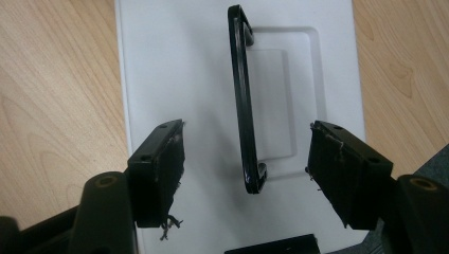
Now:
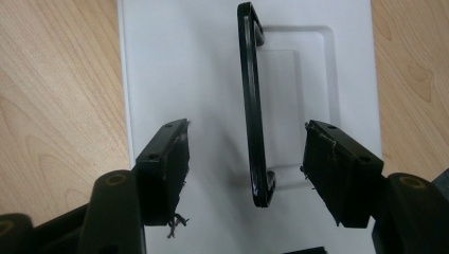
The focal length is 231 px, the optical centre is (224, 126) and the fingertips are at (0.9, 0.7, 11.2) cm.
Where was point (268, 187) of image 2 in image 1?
[259, 176]
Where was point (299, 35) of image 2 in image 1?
[286, 35]
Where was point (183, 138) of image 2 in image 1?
[177, 138]
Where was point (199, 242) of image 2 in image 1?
[196, 236]
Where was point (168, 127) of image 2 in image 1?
[163, 128]
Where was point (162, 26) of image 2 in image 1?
[158, 28]
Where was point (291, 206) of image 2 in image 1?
[282, 196]
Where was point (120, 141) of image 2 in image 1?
[118, 138]
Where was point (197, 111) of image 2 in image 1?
[192, 111]
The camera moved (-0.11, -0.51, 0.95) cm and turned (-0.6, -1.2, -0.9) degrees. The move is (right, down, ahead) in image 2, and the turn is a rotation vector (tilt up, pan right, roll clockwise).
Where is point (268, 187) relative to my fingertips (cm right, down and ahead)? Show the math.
Same point in image 1: (259, 176)
Lens distortion: small
Corrected for the turn = (259, 176) rotated by (0.6, 1.2, 0.9) degrees = (263, 174)
Shift in y = 174 - 187 = -13 px
Pixels from centre = 174 - 126 = 48 px
Depth = (focal length * move down - pixels from centre * move ahead) / shift = (231 * (-0.51) - 48 * 0.95) / (-13) = (-117.81 - 45.6) / (-13) = -163.41 / (-13) = 12.6 cm
Right of the camera = (x - centre x) * depth / focal length = (268 - 224) * 12.6 / 231 = 2.4 cm
Down from the camera = (y - centre y) * depth / focal length = (187 - 126) * 12.6 / 231 = 3.3 cm
From the fingertips = (right, down, depth) - fingertips = (2.4, 3.3, 12.6) - (0.9, 0.7, 11.2) = (1.5, 2.6, 1.4) cm
Between the fingers? no
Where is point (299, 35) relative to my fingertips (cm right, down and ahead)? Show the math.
Same point in image 1: (286, 35)
Lens distortion: small
Corrected for the turn = (286, 35) rotated by (0.6, 1.2, 0.9) degrees = (293, 33)
Shift in x = 293 - 299 = -6 px, too small to triangulate
Depth by eye: about 16.0 cm
Right of the camera = (x - centre x) * depth / focal length = (299 - 224) * 16.0 / 231 = 5.2 cm
Down from the camera = (y - centre y) * depth / focal length = (35 - 126) * 16.0 / 231 = -6.3 cm
From the fingertips = (right, down, depth) - fingertips = (5.2, -6.3, 16.0) - (0.9, 0.7, 11.2) = (4.3, -7.0, 4.8) cm
Between the fingers? no
